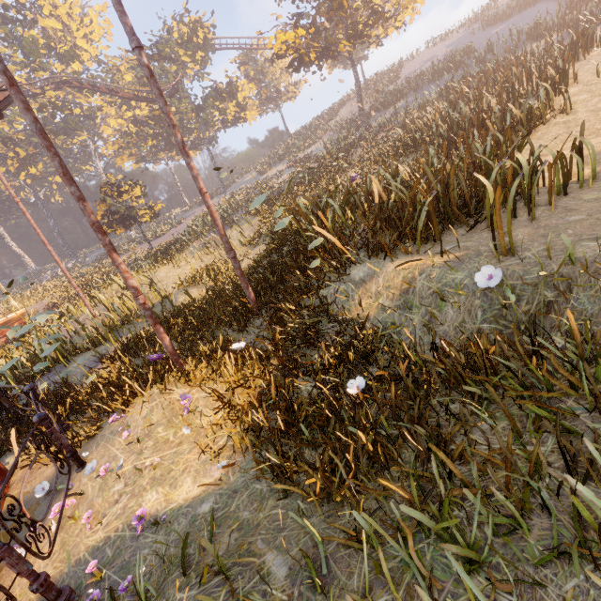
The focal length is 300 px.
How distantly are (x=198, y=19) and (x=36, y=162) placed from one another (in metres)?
31.1

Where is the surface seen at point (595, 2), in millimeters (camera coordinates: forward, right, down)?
(18469, 18151, -18324)

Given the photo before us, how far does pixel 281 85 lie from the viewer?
47.4 meters

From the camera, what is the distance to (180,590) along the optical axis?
7.03 ft

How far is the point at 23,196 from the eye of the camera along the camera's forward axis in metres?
60.8

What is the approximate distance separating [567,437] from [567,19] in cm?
2636

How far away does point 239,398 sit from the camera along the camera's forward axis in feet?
14.3

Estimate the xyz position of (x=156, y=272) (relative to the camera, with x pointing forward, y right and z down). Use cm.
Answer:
(1880, -902, -173)

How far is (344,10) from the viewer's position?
20.2 metres

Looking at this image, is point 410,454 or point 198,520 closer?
point 410,454

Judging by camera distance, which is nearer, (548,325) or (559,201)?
(548,325)

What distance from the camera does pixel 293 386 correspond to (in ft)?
14.8

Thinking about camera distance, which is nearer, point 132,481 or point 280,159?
point 132,481

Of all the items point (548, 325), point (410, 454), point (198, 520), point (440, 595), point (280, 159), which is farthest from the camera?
point (280, 159)

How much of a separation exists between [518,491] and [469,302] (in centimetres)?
236

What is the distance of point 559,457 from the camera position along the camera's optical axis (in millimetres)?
1814

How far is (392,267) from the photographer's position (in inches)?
182

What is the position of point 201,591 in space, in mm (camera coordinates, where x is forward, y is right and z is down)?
(2039, -672, 1972)

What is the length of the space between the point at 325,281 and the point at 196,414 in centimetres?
290

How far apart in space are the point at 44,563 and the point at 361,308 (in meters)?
5.07

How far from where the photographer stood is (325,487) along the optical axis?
2.52 metres

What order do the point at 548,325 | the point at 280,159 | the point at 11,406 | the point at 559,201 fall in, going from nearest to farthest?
the point at 548,325 → the point at 559,201 → the point at 11,406 → the point at 280,159

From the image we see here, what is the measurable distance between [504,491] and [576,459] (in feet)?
1.70
